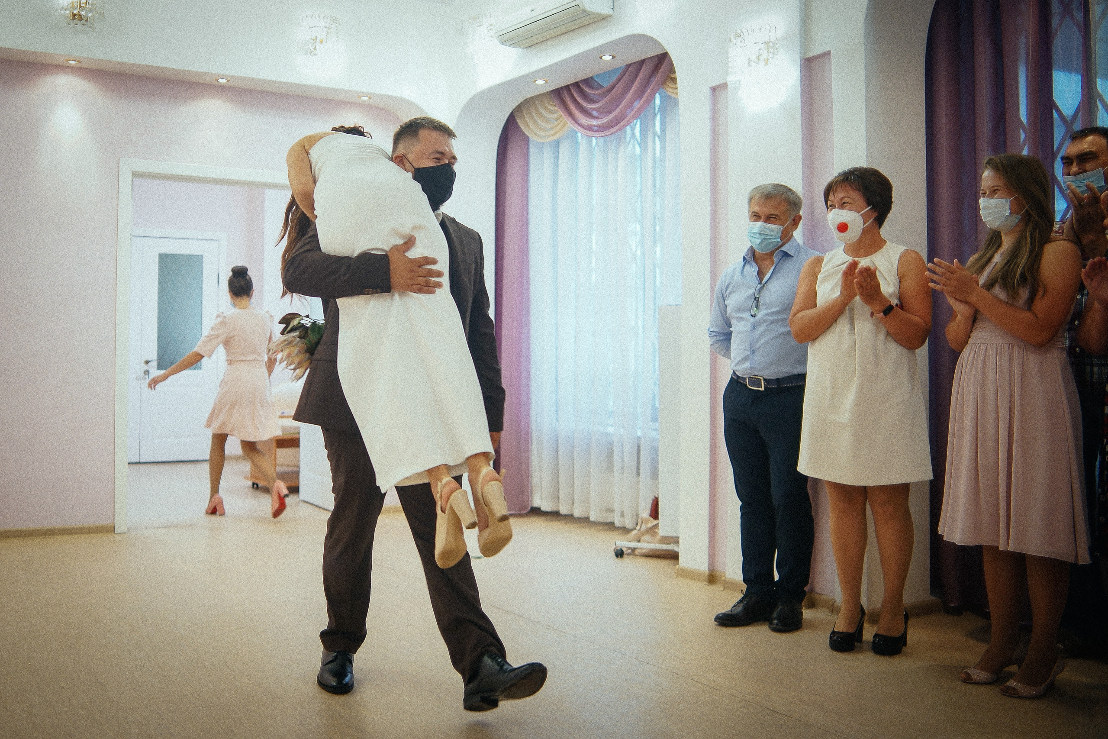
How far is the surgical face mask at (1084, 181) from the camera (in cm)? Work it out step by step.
Edge pixels: (1063, 182), (1104, 177)
True span: about 14.3 cm
Span in the image = sqrt((1104 - 1063)^2 + (182 - 177)^2) = 41 px
Focal length: about 860 px
Distance = focal length * true span / span in the image = 860 * 14.3 / 41 = 300.0 cm
